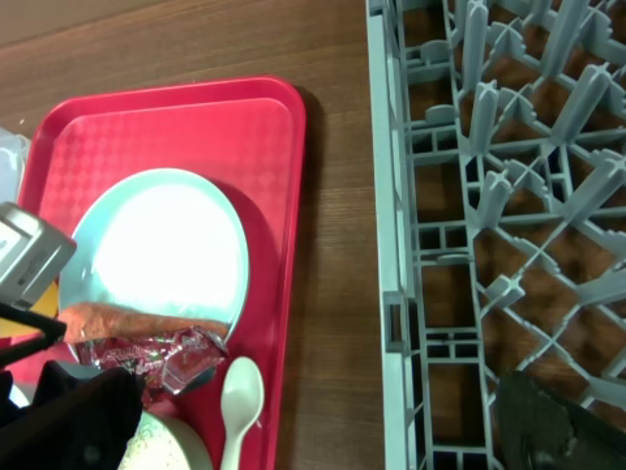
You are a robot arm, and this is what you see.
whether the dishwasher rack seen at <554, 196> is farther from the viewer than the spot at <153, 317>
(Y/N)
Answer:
N
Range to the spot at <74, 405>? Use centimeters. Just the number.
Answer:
7
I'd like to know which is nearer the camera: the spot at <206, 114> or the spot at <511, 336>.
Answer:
spot at <511, 336>
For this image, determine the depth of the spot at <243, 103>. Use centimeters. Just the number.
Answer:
38
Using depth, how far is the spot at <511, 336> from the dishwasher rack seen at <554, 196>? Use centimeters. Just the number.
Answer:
10
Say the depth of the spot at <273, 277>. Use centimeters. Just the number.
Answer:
33
